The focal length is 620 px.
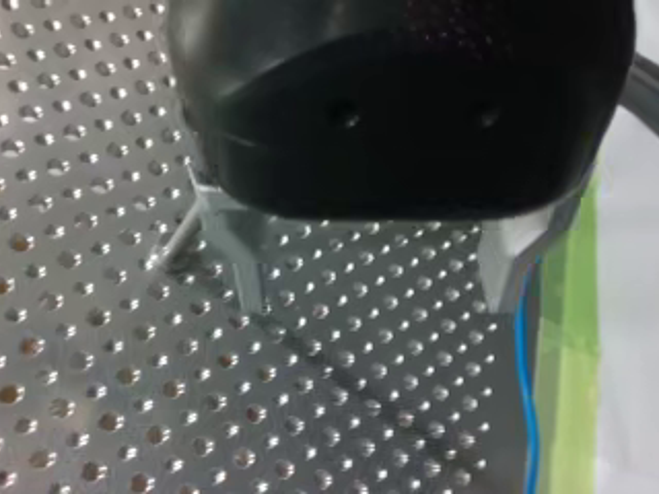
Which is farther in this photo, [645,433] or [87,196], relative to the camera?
[645,433]

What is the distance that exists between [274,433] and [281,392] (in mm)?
19

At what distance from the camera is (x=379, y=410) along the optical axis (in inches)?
12.52

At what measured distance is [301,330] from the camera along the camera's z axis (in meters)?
0.314

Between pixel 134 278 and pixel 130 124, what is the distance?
80 mm

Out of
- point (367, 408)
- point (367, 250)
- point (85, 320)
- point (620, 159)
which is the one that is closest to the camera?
point (85, 320)

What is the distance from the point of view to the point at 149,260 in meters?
0.290

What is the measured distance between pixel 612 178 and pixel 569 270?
0.102m

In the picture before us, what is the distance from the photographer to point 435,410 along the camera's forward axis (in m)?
0.333

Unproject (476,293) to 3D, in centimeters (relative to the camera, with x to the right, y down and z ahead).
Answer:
(8.9, 2.8, 37.6)

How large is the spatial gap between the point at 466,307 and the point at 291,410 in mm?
129

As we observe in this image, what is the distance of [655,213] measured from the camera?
1.601ft

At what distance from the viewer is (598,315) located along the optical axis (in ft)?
1.370

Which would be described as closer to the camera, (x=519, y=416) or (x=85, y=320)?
(x=85, y=320)

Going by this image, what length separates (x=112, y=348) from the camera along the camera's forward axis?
0.269 m

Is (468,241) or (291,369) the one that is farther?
(468,241)

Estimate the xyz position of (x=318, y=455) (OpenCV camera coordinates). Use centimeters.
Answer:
(-0.5, 9.9, 29.4)

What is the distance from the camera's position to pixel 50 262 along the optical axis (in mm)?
270

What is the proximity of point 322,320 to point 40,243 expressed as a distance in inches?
5.37

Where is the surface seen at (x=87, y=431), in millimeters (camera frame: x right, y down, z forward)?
(-98, 75, 253)

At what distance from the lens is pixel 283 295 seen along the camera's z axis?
31.7 cm

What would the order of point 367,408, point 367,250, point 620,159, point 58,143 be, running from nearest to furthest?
point 58,143 < point 367,408 < point 367,250 < point 620,159

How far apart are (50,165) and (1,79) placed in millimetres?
45
